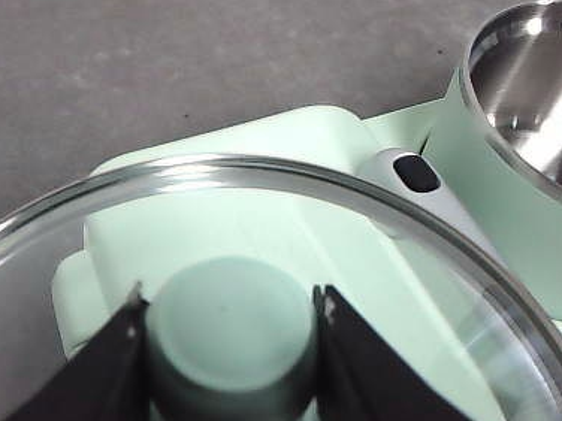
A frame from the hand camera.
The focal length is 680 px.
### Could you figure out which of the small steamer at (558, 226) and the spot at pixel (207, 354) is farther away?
The small steamer at (558, 226).

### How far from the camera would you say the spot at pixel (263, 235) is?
0.210 m.

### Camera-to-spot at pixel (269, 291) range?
0.117 m.

